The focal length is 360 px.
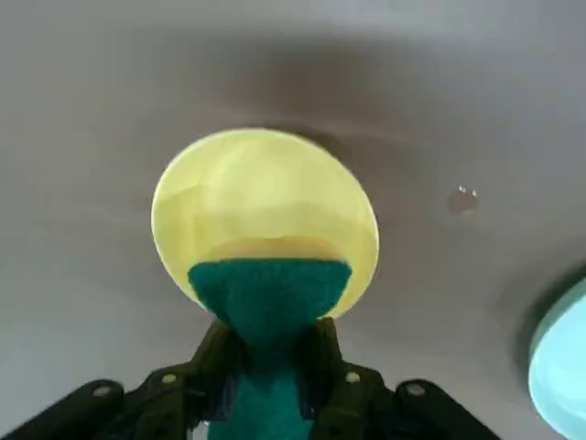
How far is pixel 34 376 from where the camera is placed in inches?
13.63

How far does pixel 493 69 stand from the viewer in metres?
0.172

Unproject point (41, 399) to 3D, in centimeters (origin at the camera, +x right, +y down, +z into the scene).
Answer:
(-26.3, 18.1, 36.4)

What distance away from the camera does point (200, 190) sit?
20.5 cm

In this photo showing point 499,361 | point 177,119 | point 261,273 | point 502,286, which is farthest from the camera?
point 499,361

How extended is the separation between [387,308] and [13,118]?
0.273m

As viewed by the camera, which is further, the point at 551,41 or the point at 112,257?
the point at 112,257

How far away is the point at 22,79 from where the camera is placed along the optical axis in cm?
20.8

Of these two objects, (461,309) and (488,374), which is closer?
(461,309)

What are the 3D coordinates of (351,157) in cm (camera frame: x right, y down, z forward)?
(3.2, -3.8, 20.3)

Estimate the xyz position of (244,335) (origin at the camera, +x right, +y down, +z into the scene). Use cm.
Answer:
(-1.8, 4.0, 12.8)

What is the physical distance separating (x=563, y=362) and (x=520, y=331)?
0.036m

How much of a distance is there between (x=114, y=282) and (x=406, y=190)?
22.5 centimetres

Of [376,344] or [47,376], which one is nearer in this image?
[376,344]

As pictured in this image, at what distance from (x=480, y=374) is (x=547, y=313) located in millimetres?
69

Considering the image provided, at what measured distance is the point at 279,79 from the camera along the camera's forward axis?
18.9 centimetres

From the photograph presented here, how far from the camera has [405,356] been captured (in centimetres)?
26.5

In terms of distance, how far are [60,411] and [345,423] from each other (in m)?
0.069

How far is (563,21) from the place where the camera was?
0.524 feet

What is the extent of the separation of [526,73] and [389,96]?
6.5 cm

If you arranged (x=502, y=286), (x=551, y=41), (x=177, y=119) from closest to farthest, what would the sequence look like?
(x=551, y=41) → (x=177, y=119) → (x=502, y=286)

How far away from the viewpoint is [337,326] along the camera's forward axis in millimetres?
261

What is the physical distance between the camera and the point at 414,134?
0.192 metres
